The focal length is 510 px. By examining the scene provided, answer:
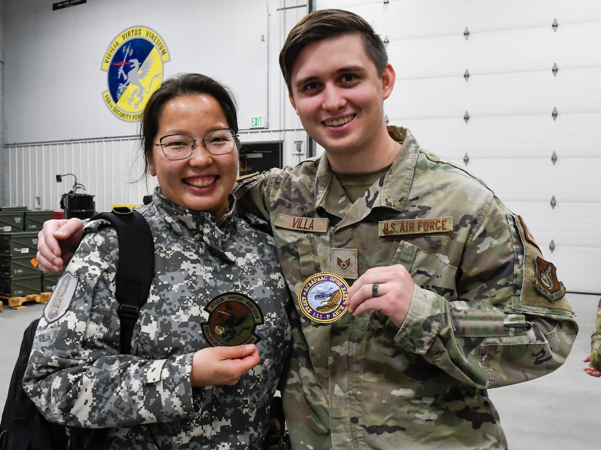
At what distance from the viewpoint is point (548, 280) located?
1340 millimetres

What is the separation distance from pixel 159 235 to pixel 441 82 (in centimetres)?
762

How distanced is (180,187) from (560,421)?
12.7ft

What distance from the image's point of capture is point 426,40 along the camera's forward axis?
824 centimetres

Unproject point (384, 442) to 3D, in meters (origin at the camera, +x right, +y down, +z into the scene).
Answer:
(0.22, 0.59, 1.36)

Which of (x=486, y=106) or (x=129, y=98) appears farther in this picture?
(x=129, y=98)

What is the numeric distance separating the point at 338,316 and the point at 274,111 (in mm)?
8473

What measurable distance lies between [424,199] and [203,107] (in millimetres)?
685

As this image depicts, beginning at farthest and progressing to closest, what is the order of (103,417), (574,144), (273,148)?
1. (273,148)
2. (574,144)
3. (103,417)

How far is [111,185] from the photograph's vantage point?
11115mm

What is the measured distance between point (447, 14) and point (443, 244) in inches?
307

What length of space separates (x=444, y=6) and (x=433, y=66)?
93cm

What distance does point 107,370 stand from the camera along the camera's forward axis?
1.18 metres

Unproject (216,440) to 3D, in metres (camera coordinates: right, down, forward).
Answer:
(-0.22, 0.57, 1.32)

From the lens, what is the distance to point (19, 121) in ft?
40.6

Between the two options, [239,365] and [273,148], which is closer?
[239,365]

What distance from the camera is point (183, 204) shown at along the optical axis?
1448mm

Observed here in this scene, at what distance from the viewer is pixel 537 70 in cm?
768

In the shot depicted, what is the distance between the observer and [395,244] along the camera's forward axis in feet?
4.75

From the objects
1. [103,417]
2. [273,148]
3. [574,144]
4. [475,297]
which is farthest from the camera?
[273,148]

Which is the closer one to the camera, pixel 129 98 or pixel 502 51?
pixel 502 51

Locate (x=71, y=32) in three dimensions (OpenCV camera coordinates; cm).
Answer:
(-531, -446, 1163)

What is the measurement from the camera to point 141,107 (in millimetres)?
10356
